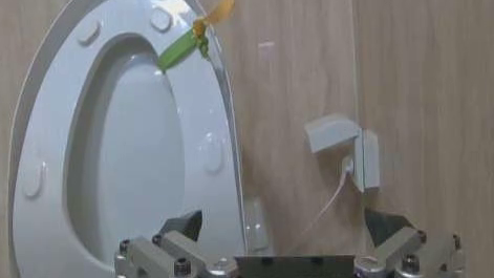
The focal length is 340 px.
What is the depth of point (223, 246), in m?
0.54
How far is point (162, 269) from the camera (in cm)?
13.2
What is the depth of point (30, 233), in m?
0.55
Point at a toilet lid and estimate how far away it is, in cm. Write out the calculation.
Location: (123, 147)
Edge pixels: (11, 154), (235, 134)
Size in the image = √((235 − 11)² + (154 − 134)²) = 225 px
Actual size ≈ 38.1 cm
Depth = focal length × actual size ÷ size in the image = 340 × 38.1 ÷ 225 = 57.6 cm
